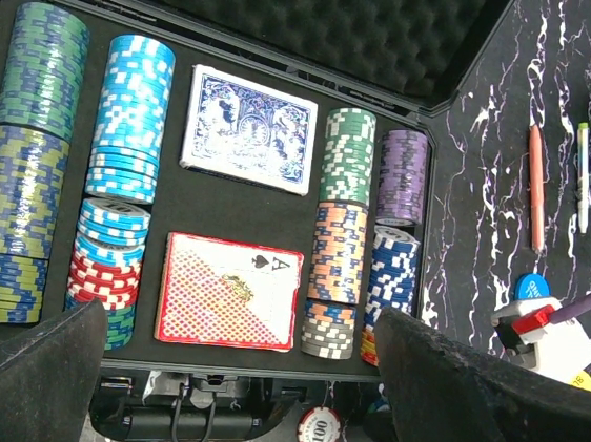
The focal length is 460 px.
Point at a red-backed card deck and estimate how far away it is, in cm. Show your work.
Location: (228, 289)
Endpoints: (223, 345), (235, 243)
Apparent size = sqrt((235 - 223)^2 + (345 - 243)^2) = 103 px
Physical size ≈ 6.4 cm
Distance = focal length * physical size / apparent size = 460 * 6.4 / 103 = 28.6 cm
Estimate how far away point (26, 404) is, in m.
0.097
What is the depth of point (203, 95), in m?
0.283
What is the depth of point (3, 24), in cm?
24.5
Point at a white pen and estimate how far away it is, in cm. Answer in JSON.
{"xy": [582, 126], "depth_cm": 52.4}
